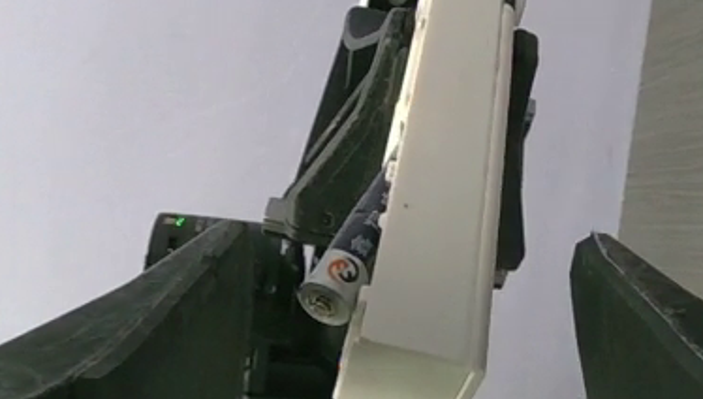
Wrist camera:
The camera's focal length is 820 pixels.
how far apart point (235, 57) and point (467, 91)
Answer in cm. roughly 61.8cm
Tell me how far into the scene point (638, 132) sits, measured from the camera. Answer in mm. roughly 711mm
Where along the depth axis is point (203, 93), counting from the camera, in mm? roughly 761mm
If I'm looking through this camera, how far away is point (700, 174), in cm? roughly 59.4cm
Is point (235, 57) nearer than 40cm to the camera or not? no
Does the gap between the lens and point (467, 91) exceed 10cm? yes
